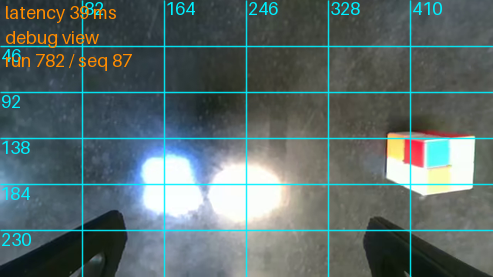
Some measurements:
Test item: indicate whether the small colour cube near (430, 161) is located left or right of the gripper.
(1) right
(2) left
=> 1
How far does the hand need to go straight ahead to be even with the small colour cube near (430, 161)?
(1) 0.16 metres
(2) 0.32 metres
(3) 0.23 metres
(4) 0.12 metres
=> 4
